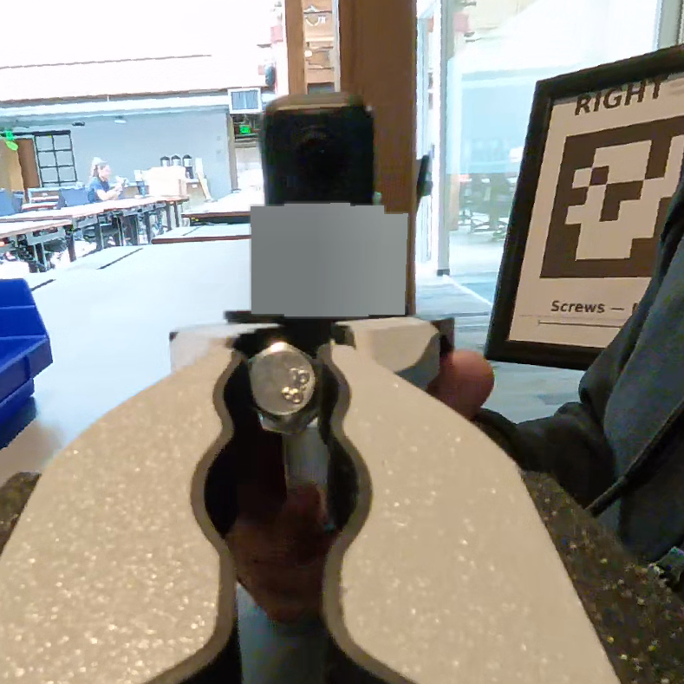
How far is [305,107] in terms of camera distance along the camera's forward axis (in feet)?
0.895

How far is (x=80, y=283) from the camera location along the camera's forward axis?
1579 millimetres

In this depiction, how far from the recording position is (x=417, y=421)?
0.108 m

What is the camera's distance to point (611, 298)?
722mm

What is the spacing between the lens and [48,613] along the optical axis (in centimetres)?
7.0

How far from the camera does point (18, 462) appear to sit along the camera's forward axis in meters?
0.449

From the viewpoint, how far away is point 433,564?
8.1 cm

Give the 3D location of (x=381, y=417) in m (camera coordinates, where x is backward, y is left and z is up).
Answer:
(-0.109, -0.006, -0.013)

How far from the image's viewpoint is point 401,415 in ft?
0.358

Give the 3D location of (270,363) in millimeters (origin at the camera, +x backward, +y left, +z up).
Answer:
(-129, 14, -5)

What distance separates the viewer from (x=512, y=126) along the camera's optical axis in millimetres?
4774

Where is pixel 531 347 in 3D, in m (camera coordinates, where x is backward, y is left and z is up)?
(-0.777, -0.201, -0.014)
